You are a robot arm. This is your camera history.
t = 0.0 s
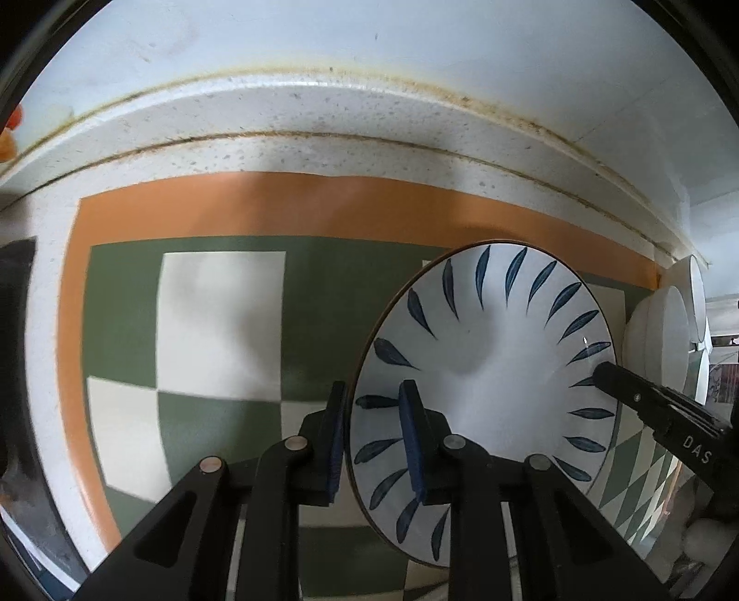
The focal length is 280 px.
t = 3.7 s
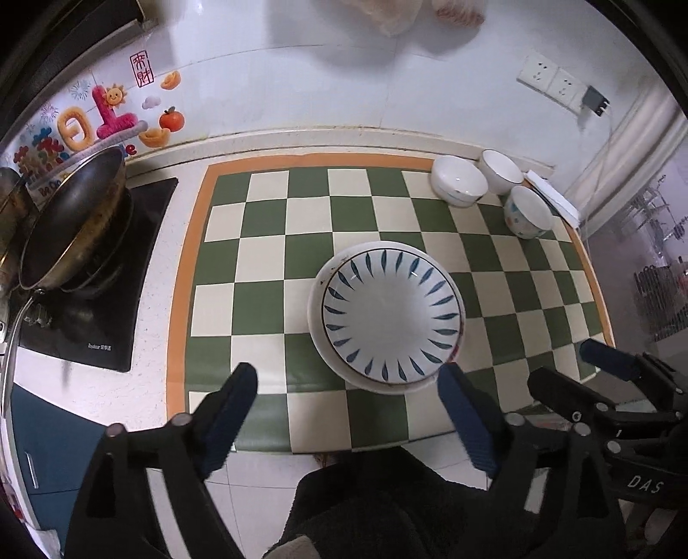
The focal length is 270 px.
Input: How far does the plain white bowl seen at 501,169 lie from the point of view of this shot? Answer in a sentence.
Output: Seen from the camera, the plain white bowl seen at 501,169 lies at a depth of 503 millimetres.
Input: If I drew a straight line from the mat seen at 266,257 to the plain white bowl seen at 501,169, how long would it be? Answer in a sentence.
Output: Taking depth into account, the mat seen at 266,257 and the plain white bowl seen at 501,169 are 556 millimetres apart.
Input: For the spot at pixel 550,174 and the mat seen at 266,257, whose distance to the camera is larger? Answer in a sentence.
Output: Of the spot at pixel 550,174 and the mat seen at 266,257, the more distant from the viewpoint is the spot at pixel 550,174.
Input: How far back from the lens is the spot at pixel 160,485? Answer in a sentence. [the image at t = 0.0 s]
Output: The distance between the lens and the spot at pixel 160,485 is 116 millimetres.
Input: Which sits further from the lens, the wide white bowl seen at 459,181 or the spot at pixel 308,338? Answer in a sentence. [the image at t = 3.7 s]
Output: Measured from the camera, the farther of the spot at pixel 308,338 and the wide white bowl seen at 459,181 is the wide white bowl seen at 459,181.
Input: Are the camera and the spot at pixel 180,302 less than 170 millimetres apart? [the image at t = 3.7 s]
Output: No
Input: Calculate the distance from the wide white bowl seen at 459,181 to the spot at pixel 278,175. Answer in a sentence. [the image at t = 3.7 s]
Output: The distance from the wide white bowl seen at 459,181 to the spot at pixel 278,175 is 366 millimetres.
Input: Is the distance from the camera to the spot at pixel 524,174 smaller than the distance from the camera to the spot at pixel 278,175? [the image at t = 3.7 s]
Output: No
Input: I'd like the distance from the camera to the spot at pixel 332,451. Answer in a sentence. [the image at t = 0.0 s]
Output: The photo places the spot at pixel 332,451 at a depth of 80 millimetres.
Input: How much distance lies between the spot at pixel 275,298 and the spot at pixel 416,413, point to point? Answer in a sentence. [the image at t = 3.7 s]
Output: The actual distance between the spot at pixel 275,298 and the spot at pixel 416,413 is close to 261 millimetres.
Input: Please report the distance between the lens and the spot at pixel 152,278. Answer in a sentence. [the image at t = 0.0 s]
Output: From where the picture was taken, the spot at pixel 152,278 is about 129 millimetres away.
